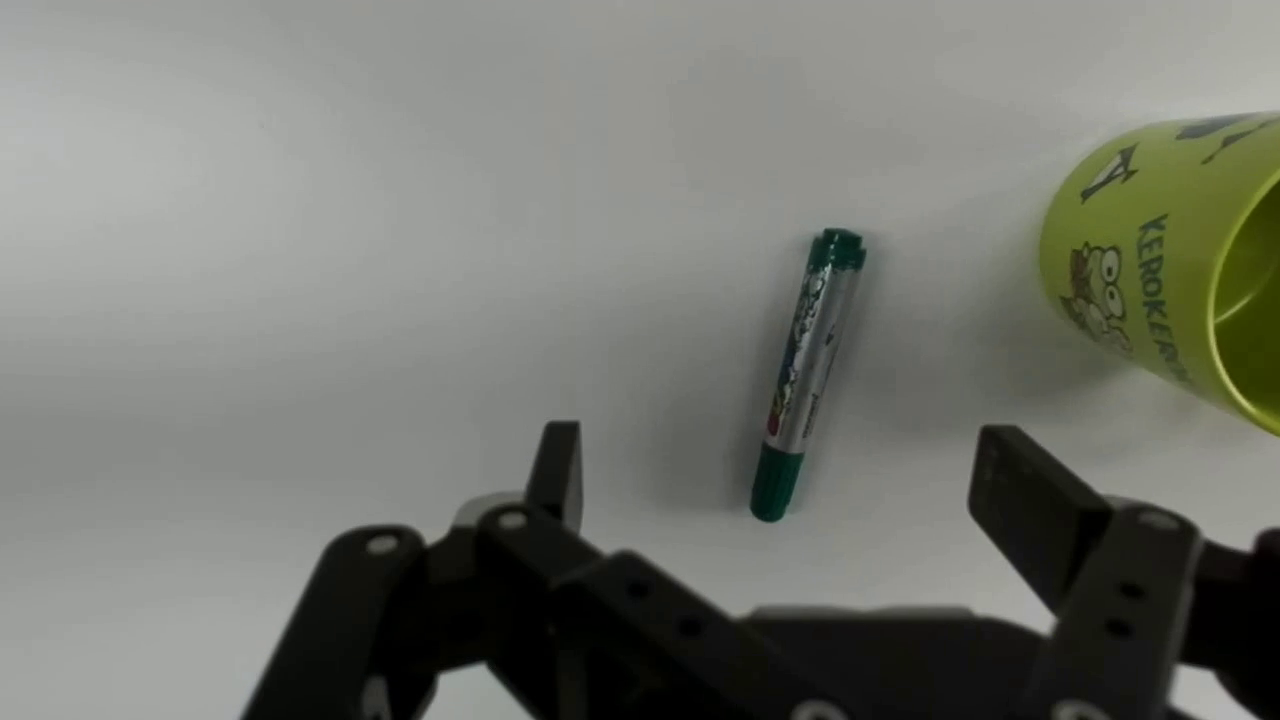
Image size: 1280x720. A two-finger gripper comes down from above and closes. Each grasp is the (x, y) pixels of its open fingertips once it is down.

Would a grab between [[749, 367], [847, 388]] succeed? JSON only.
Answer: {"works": true}

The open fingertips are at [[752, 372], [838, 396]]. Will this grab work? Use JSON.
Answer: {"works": true}

